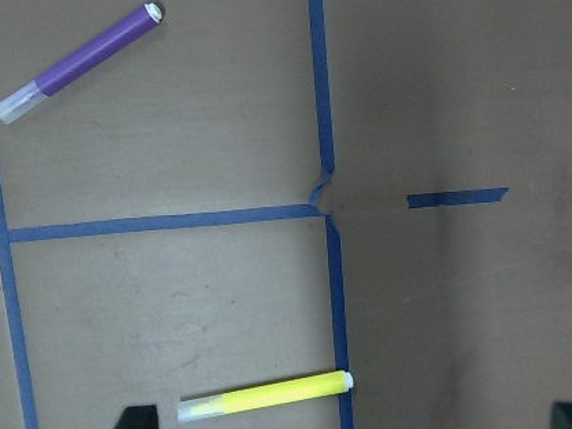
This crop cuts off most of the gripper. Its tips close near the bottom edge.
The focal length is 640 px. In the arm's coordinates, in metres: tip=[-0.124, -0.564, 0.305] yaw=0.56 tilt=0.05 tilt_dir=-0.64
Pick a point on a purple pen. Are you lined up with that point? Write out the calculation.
Purple pen: at (146, 17)
Spot straight below the gripper: (317, 198)
Offset right in the image ≈ -0.115 m
Offset up in the image ≈ 0.127 m
Image right, in the arm's axes = (cos(yaw), sin(yaw)) = (cos(0.56), sin(0.56)) = (0.847, 0.531)
Image up, in the arm's axes = (-sin(yaw), cos(yaw)) = (-0.531, 0.847)
Move = offset right × image right + offset up × image up = -0.115 × (0.847, 0.531) + 0.127 × (-0.531, 0.847) = (-0.165, 0.047) m
Target = tip + move = (-0.124, -0.564) + (-0.165, 0.047) = (-0.289, -0.517) m
Distance to move = √((-0.165)² + 0.047²) = 0.172 m
Lined up (within 0.02 m)? 0.172 ≥ 0.02, so no
